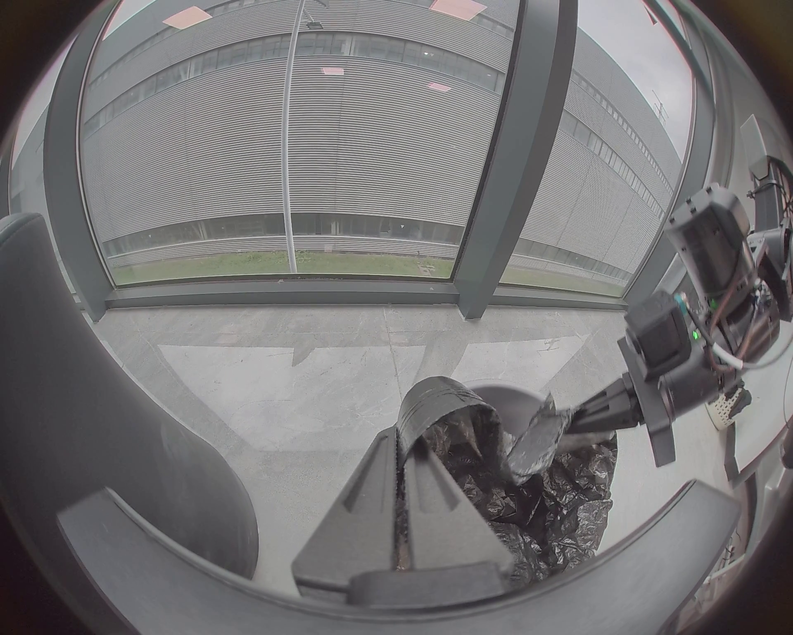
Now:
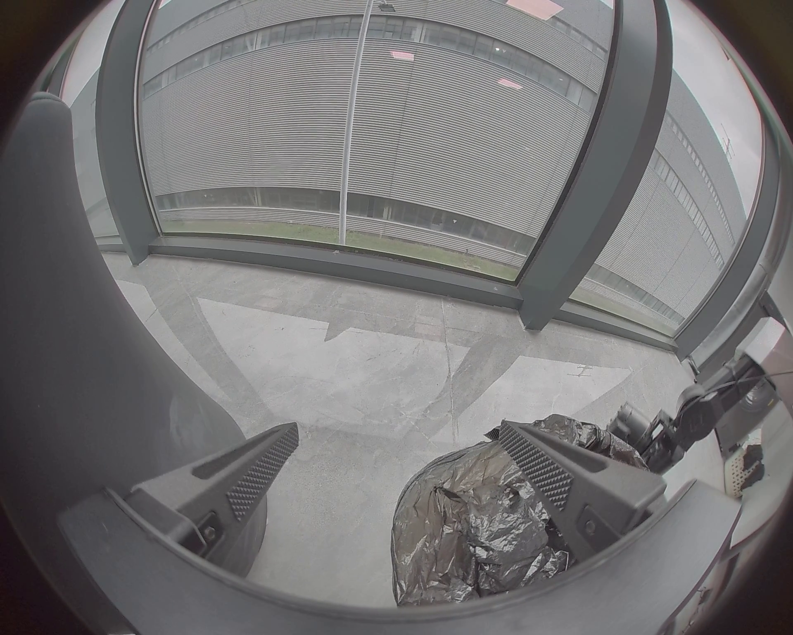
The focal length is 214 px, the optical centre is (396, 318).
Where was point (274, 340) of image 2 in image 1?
[235, 372]
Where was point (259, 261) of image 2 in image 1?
[211, 300]
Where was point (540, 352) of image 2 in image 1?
[482, 338]
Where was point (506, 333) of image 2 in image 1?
[447, 326]
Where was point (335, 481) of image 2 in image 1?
[309, 483]
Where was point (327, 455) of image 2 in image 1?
[298, 463]
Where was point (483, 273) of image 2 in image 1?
[419, 276]
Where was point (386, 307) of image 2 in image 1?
[332, 324]
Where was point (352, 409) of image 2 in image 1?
[314, 420]
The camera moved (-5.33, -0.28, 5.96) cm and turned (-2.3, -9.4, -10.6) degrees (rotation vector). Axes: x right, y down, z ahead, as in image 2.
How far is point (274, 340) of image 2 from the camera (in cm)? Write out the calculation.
Match in image 1: (235, 372)
Lens distortion: too large to triangulate
Depth by eye ≈ 41.7 cm
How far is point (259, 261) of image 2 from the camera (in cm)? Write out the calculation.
Match in image 1: (211, 300)
Lens distortion: too large to triangulate
Depth by eye ≈ 56.8 cm
